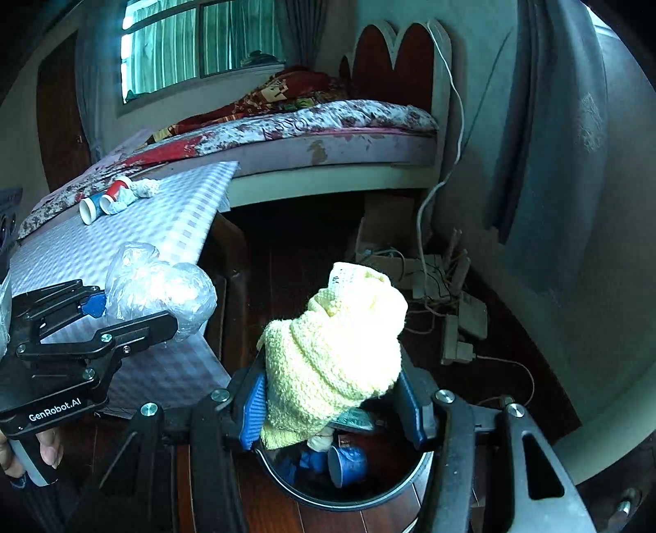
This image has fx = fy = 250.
The distance from the bunched yellow cloth at (336,353) to the bed at (328,135) is 73.4 cm.
With the bunched yellow cloth at (336,353) set to zero depth, the point at (335,164) sits at 64.3 cm.
Between the blue cup at (347,465) and the point at (392,335), the one lying at greater depth is the blue cup at (347,465).
Between the table at (122,238) and the blue cup at (347,465), the distance is 50.9 cm.
The 3D distance between the point at (312,465) and the point at (335,164) comes to 79.5 cm.
